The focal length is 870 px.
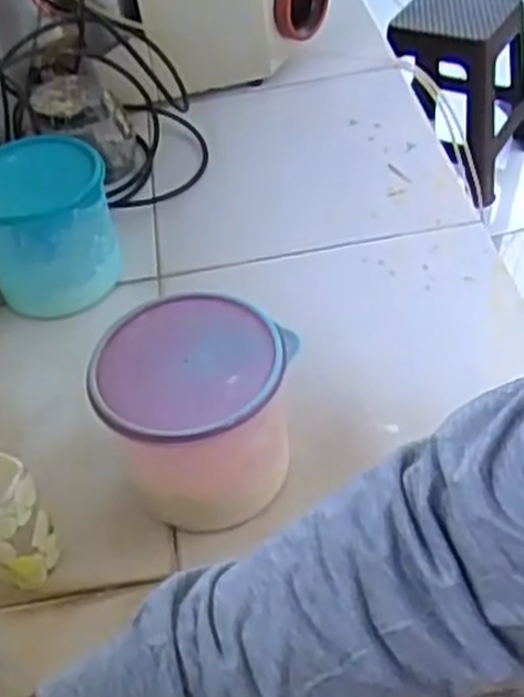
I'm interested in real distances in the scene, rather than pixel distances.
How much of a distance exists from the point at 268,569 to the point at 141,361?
1.072 ft

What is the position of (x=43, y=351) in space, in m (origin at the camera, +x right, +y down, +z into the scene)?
(-0.244, 0.003, 0.969)

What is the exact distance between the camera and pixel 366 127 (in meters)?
1.164

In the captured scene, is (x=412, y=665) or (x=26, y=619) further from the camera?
(x=26, y=619)

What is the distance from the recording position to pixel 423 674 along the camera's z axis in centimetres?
43.9

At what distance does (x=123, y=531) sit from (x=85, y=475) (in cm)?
6.6

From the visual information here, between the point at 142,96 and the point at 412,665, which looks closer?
the point at 412,665

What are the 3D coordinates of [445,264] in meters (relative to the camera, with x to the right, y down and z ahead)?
(0.207, -0.095, 0.984)

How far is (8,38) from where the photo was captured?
1.470 m

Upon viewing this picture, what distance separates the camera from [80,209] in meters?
0.913

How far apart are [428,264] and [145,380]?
41.0cm

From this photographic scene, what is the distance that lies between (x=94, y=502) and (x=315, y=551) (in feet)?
1.353

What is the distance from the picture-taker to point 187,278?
3.361 ft

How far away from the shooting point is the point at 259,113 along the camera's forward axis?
117.5 cm

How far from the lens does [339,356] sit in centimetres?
94.1

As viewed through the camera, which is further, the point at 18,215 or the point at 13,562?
the point at 18,215

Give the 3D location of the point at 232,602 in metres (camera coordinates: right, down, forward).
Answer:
(-0.015, 0.123, 0.432)

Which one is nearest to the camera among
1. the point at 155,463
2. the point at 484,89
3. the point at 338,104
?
the point at 155,463

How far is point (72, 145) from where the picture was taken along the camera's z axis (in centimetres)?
100.4

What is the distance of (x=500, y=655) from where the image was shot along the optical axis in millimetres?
428

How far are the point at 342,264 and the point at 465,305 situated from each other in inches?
5.84

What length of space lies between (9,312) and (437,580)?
0.720m

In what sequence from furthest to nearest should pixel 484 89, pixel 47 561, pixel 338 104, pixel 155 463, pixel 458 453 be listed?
pixel 484 89, pixel 338 104, pixel 47 561, pixel 155 463, pixel 458 453
